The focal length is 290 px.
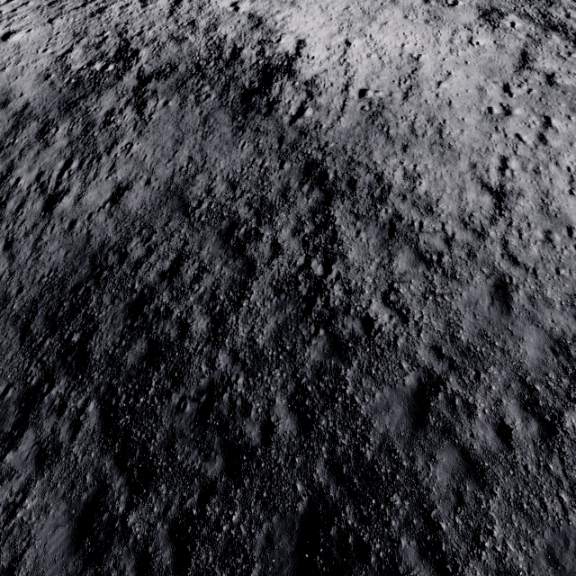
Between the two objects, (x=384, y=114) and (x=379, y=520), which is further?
(x=384, y=114)

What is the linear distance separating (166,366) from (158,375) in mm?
344

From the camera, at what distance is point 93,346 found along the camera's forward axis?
31.4 ft

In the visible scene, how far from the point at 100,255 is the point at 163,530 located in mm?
9249

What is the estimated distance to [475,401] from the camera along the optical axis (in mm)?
7398

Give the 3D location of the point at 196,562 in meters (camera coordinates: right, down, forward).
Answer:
(-2.17, 6.50, 6.83)

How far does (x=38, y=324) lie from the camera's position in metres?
10.2

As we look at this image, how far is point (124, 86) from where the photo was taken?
15.8 m

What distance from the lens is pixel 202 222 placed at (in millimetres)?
11133

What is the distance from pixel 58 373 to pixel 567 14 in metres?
33.4

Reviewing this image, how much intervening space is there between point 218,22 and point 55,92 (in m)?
11.0

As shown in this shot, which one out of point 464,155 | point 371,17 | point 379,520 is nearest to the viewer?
point 379,520

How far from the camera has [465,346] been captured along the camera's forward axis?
8055 mm

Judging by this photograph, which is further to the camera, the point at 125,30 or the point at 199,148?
the point at 125,30

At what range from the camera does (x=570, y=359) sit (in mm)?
7629

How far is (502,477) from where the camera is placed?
6.62m

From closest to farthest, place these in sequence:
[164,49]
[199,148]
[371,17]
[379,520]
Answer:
[379,520] → [199,148] → [164,49] → [371,17]

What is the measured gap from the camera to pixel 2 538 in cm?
770

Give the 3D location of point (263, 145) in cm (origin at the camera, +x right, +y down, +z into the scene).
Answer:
(-110, -634, 1280)

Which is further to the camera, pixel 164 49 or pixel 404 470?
pixel 164 49

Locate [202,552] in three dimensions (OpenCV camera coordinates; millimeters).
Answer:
(-2034, 6316, 6887)

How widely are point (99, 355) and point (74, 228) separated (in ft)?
19.1

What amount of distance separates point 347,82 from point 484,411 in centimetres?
1565
